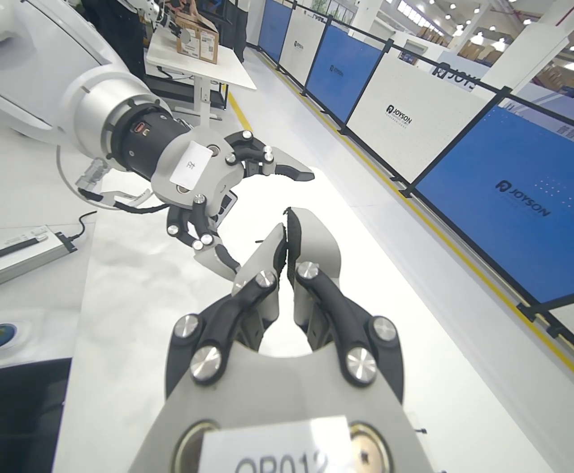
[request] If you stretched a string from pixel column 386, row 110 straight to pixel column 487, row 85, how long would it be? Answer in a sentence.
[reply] I get 2.8ft.
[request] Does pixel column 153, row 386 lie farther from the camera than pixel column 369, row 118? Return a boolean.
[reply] false
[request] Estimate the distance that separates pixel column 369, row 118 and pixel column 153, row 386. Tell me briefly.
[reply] approx 9.8ft
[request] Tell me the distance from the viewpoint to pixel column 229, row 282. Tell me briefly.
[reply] Roughly 1.1ft.
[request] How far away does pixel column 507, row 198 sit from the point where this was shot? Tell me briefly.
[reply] Close to 5.4ft.
